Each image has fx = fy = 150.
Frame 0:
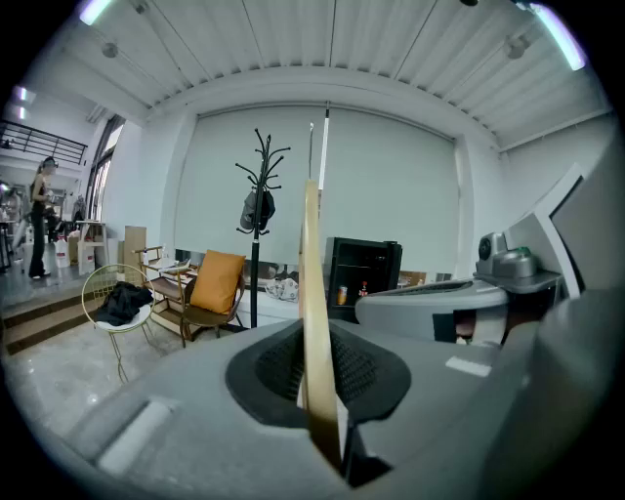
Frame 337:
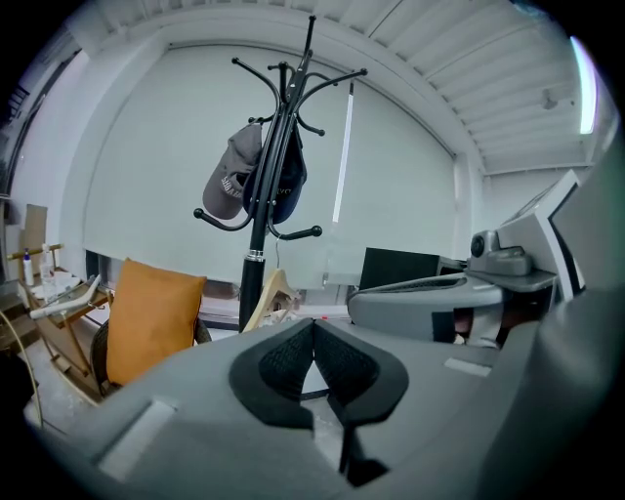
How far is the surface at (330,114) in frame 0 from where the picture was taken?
about 1.32 m
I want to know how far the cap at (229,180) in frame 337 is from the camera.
about 0.30 m
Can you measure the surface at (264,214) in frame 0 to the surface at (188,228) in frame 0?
about 1.25 m
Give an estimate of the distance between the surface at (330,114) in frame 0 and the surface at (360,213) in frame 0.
about 1.21 m
